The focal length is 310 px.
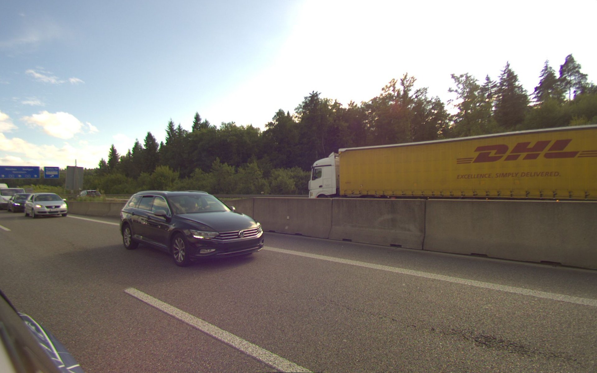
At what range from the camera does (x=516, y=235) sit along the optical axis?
626 centimetres

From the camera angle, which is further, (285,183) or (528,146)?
(285,183)

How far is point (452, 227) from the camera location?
703 centimetres

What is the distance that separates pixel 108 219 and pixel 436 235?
17276mm

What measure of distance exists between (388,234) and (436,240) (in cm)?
117

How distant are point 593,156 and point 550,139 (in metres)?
1.63

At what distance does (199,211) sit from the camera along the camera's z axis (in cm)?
777

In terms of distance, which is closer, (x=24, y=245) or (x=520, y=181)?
(x=24, y=245)

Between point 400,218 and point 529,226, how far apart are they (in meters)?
2.58

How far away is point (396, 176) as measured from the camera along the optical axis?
18698 millimetres

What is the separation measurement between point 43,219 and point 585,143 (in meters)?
28.1

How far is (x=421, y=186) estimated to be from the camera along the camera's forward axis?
1775 centimetres

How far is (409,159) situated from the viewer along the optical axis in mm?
18207

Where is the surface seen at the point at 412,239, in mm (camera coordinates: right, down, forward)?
(2868, 1279, 7498)

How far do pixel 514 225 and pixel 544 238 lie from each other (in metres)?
0.53

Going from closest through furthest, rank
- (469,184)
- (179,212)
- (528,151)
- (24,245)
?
(179,212)
(24,245)
(528,151)
(469,184)

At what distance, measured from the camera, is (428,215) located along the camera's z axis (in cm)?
736

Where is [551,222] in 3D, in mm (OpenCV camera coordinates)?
(4902, 688, 5907)

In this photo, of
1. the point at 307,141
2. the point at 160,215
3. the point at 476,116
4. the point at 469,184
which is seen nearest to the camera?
the point at 160,215

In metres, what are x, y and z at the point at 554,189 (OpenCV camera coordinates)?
(11.78, 0.17, 14.00)

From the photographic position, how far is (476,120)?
56725mm

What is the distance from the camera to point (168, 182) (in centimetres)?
6173

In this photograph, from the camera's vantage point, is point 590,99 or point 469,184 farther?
point 590,99
